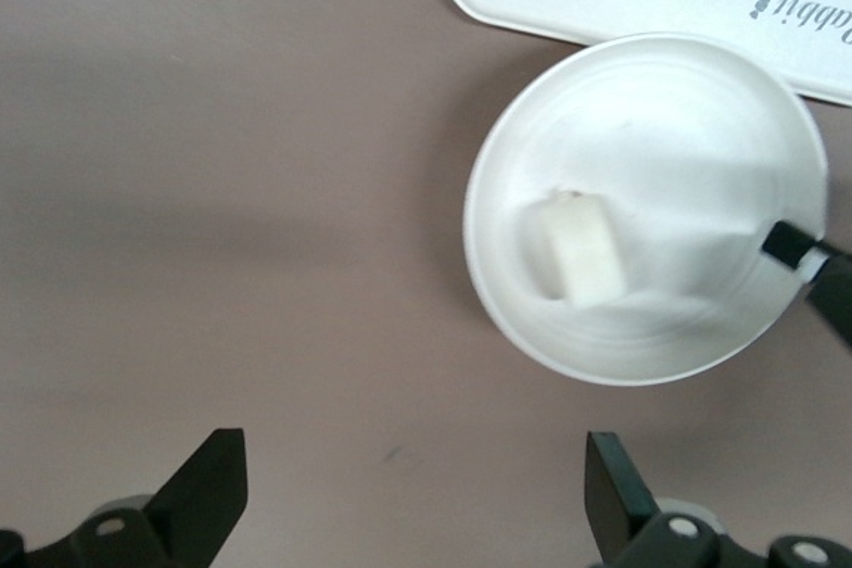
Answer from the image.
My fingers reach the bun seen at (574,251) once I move 0.089 m right, 0.041 m up and 0.212 m forward.
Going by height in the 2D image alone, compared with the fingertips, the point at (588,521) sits lower.
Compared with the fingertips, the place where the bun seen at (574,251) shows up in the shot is higher.
